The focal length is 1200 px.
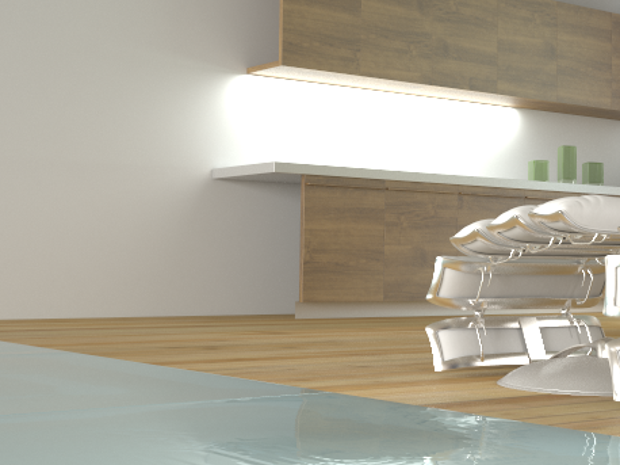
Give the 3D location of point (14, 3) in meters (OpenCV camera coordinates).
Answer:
(-1.45, -1.13, 6.11)

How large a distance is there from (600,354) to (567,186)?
4.61m

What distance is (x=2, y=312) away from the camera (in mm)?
6064

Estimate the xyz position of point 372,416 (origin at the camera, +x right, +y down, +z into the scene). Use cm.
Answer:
(12, 33, 219)

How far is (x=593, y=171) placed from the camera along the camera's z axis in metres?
7.54

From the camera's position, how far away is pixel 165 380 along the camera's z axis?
2899 mm

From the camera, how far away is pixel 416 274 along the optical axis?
663 centimetres

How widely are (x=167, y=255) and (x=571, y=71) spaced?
9.67ft

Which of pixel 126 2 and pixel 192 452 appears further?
pixel 126 2

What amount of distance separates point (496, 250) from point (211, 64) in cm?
404

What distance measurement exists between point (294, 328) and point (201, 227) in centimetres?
151

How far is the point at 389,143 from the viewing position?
24.1ft

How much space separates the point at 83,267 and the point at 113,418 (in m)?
4.18

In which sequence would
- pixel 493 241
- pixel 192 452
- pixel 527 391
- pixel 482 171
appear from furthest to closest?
1. pixel 482 171
2. pixel 493 241
3. pixel 527 391
4. pixel 192 452

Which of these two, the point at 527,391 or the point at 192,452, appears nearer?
the point at 192,452

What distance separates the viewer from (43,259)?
243 inches

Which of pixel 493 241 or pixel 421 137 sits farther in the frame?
pixel 421 137

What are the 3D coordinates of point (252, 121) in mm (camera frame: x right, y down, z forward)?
(-318, -625, 6823)

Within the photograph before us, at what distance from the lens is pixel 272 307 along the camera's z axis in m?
6.88

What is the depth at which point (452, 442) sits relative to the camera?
186 cm

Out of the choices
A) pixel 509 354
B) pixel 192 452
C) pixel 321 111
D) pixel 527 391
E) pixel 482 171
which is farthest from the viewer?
pixel 482 171

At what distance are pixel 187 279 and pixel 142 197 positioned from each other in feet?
1.67

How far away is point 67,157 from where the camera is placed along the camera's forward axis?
6247 millimetres
